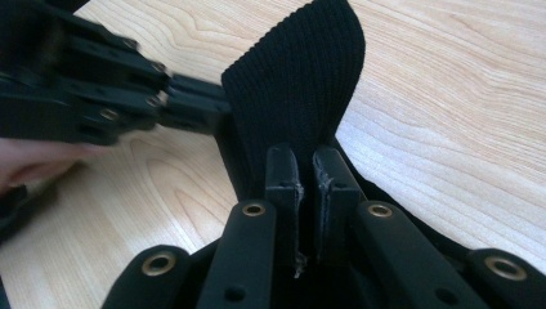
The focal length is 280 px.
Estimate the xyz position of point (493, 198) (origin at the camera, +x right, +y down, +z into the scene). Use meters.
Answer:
(0.114, 0.023, 0.143)

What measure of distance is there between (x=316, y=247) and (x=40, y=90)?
13.2 cm

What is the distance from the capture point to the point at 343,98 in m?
0.11

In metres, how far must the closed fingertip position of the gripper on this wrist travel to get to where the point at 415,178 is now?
0.09

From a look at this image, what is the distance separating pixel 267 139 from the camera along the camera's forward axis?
4.79 inches

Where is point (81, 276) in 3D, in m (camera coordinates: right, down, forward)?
(-0.123, 0.079, 0.180)

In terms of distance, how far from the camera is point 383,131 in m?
0.17

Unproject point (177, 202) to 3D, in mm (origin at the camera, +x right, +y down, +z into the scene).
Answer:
(-64, 33, 187)

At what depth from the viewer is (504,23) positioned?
7.51 inches

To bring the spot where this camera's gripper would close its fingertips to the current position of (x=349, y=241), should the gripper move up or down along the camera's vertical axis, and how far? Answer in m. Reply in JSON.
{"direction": "down", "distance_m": 0.017}

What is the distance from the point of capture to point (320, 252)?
83 millimetres

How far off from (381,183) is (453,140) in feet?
0.16

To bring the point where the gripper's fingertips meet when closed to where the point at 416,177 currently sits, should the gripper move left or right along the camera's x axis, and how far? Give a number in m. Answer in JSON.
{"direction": "right", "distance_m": 0.072}

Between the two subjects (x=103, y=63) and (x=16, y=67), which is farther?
(x=103, y=63)

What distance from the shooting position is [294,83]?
109mm

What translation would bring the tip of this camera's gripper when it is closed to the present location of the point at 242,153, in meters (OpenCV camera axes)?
(-0.027, -0.007, 0.059)

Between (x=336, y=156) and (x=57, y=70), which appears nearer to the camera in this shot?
(x=336, y=156)

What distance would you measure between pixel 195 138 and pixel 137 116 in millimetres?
64

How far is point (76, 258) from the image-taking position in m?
0.19

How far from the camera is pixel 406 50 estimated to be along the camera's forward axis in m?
0.20

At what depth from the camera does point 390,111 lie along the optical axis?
18.0 cm

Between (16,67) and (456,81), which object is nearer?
(16,67)

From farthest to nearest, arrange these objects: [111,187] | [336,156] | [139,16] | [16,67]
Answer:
[139,16]
[111,187]
[16,67]
[336,156]

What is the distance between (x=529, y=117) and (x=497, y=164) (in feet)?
0.12

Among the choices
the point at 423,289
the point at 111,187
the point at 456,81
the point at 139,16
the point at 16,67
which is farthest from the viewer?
the point at 139,16

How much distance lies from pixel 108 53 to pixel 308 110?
0.12 m

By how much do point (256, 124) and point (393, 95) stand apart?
0.360 ft
